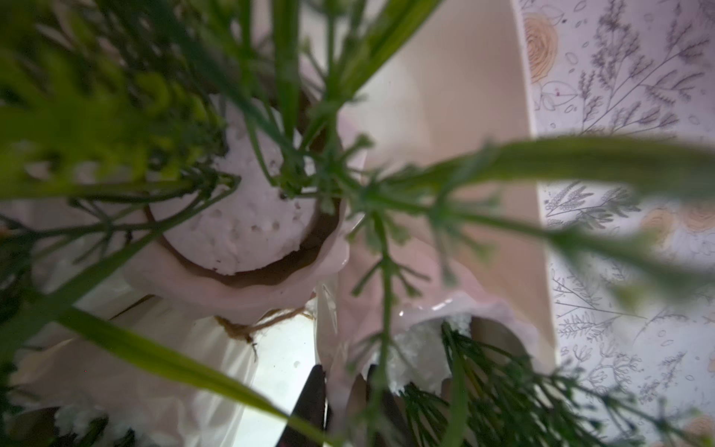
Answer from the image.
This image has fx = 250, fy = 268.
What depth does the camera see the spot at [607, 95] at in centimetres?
16 centimetres.
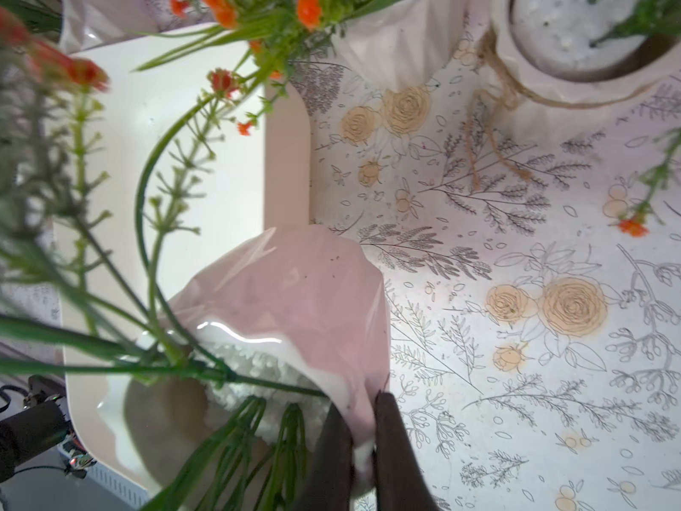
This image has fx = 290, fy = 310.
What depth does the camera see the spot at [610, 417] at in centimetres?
19 centimetres.
